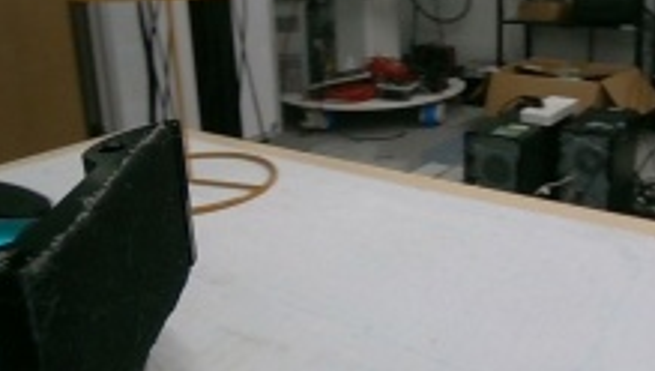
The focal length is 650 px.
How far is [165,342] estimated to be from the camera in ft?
1.233

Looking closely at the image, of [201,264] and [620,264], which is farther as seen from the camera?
[201,264]

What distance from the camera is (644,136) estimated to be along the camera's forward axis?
2.718 m

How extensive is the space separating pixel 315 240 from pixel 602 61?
10.232ft

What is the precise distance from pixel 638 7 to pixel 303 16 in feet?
5.329

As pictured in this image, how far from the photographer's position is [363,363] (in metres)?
0.344

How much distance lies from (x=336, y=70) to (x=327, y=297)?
2.996 m

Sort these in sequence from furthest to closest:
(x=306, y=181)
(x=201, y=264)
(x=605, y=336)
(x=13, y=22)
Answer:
1. (x=13, y=22)
2. (x=306, y=181)
3. (x=201, y=264)
4. (x=605, y=336)

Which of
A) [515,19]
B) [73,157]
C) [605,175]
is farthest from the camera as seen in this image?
[515,19]

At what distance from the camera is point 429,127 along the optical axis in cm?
310.0

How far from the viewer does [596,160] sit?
1710mm

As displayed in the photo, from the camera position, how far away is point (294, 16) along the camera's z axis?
10.518 ft

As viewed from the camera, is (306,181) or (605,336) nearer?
(605,336)

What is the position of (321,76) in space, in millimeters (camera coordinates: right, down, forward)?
(-24, -567, 3332)

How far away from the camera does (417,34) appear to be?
3.818 m

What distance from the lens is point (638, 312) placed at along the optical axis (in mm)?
364

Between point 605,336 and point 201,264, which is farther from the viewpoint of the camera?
point 201,264

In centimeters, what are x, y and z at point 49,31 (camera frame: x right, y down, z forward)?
(-82.8, -46.6, 198.8)

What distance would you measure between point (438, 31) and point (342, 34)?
0.759 m

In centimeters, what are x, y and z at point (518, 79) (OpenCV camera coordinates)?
(81.5, -45.0, 267.0)

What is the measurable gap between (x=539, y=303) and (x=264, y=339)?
0.161 m

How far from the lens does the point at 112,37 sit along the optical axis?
204.5 cm

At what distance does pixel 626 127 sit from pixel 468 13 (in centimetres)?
199.5
